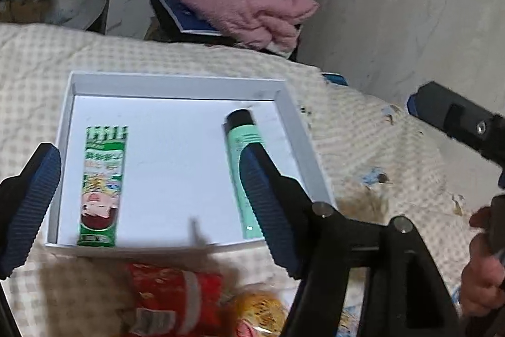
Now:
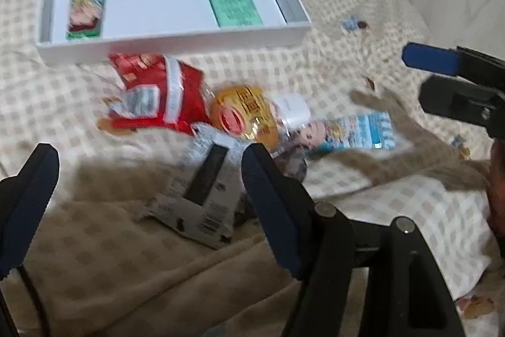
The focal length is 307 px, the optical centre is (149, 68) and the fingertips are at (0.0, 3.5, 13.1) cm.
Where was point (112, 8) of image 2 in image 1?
[129, 190]
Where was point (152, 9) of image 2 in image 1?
[172, 198]
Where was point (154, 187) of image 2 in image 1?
out of view
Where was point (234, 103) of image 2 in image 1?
[249, 316]
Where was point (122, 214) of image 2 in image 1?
out of view
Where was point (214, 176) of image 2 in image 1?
out of view
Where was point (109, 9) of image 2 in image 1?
[125, 192]
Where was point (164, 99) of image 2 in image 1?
[180, 317]
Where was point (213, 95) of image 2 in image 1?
[229, 305]
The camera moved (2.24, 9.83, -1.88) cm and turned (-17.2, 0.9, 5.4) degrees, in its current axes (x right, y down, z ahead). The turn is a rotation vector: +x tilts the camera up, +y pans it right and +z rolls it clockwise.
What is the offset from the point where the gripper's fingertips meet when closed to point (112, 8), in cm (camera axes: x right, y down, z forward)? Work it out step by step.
Match in image 1: (129, 190)
Lens distortion: too large to triangulate
Estimated depth ≈ 31.9 cm
Right of the camera = (x - centre x) * depth / focal length = (112 - 149) * 31.9 / 307 = -3.8 cm
Down from the camera = (y - centre y) * depth / focal length = (8 - 68) * 31.9 / 307 = -6.2 cm
Offset = (right, down, depth) - fingertips = (-3.8, -6.2, 31.9) - (0.0, 3.5, 13.1) = (-3.8, -9.7, 18.8) cm
If I closed now, would that point be between the fingertips? no
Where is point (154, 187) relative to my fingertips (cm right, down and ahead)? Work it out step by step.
Match in image 1: out of view, so can't triangulate
Estimated depth ≈ 19.4 cm
Right of the camera ≈ 0.4 cm
Down from the camera ≈ 7.9 cm
Offset = (right, down, depth) - fingertips = (0.4, 7.9, 19.4) - (0.0, 3.5, 13.1) = (0.4, 4.4, 6.3) cm
If I closed now, would that point be between the fingertips? no
